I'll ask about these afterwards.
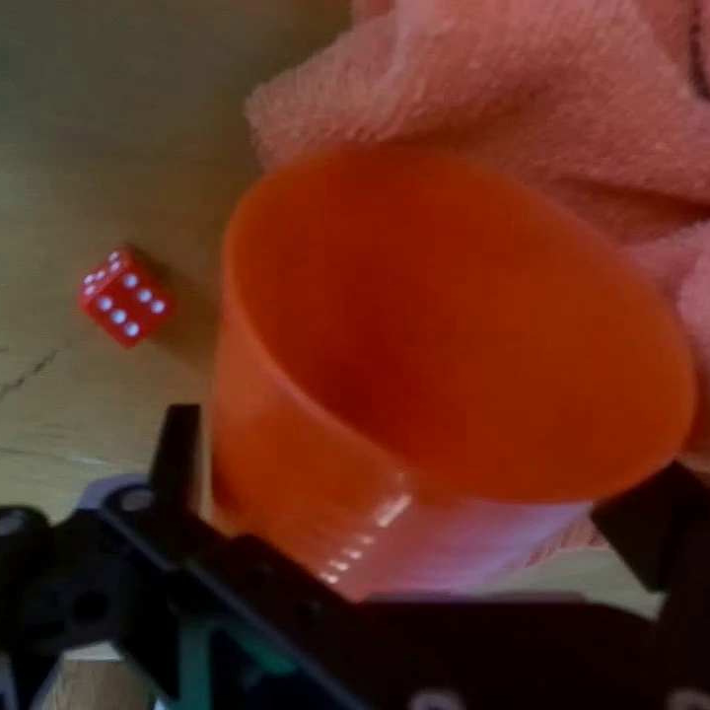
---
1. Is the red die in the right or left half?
Left.
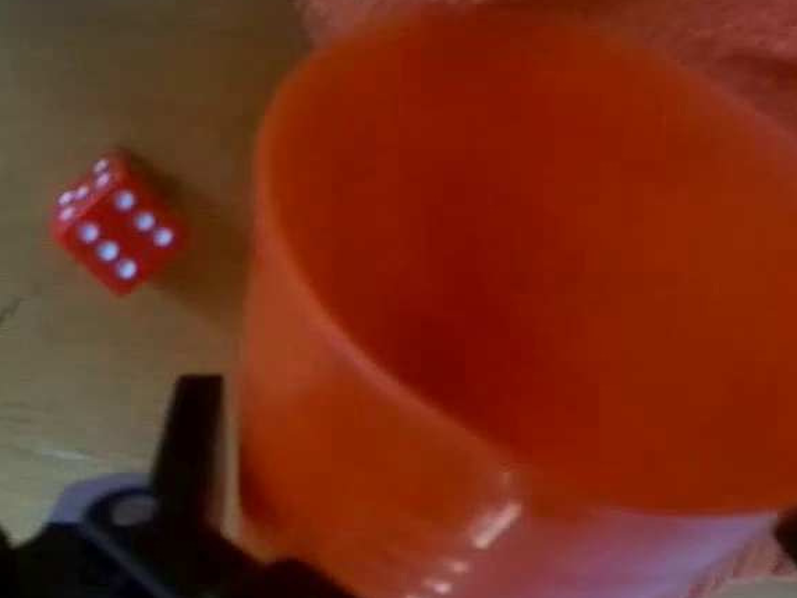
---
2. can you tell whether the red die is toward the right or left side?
Left.
